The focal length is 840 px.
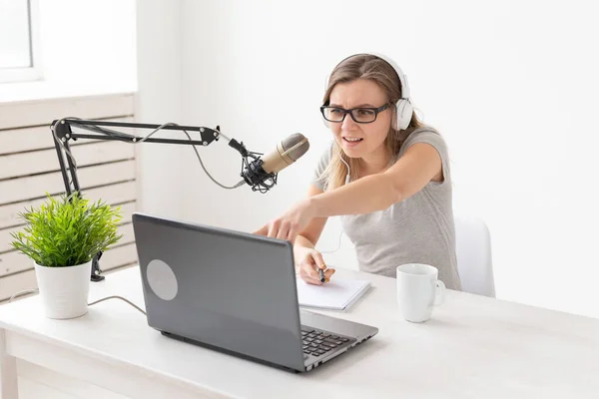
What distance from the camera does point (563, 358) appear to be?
155 cm

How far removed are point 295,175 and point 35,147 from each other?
1.09 metres

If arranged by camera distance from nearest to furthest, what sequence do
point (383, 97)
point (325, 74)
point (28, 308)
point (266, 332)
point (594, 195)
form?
point (266, 332)
point (28, 308)
point (383, 97)
point (594, 195)
point (325, 74)

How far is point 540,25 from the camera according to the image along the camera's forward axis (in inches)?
116

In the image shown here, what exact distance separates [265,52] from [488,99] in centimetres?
105

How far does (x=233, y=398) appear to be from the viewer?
1368mm

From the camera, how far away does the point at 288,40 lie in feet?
11.8

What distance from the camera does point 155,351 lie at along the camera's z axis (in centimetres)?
156

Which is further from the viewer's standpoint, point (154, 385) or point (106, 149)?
point (106, 149)

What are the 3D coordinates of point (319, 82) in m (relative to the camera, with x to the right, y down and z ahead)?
(0.09, -0.49, 3.51)

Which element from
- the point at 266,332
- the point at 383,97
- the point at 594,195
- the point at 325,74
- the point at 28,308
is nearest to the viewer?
the point at 266,332

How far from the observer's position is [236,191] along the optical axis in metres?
3.93

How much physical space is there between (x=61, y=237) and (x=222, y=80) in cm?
223

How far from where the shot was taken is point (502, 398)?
1382 millimetres

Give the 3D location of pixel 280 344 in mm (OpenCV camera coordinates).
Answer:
(-34, 253, 1462)

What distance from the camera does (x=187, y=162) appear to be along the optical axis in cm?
401

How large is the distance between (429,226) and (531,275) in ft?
3.51

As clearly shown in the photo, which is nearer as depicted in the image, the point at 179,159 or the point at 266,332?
the point at 266,332

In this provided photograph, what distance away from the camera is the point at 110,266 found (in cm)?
364

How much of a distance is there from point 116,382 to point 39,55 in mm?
2658

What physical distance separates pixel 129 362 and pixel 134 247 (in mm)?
2283

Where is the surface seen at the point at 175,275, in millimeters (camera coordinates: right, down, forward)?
(-232, 143, 1572)

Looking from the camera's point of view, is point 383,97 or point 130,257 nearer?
point 383,97
